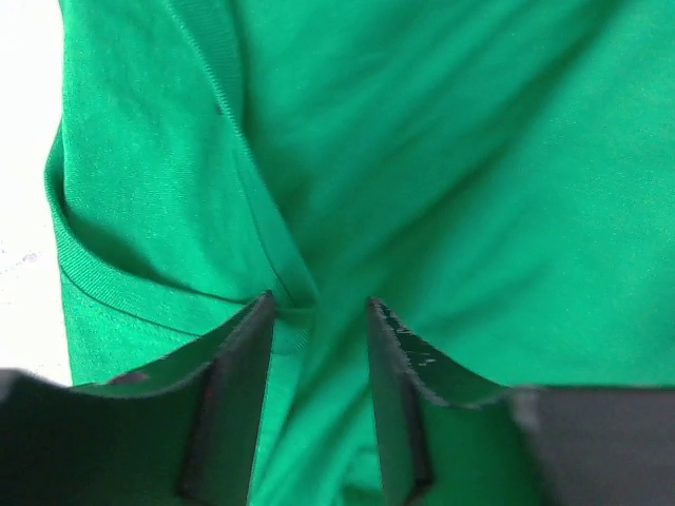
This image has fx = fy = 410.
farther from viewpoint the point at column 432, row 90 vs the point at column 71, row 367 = the point at column 71, row 367
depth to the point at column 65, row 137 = 5.6 inches
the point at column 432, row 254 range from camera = 6.7 inches
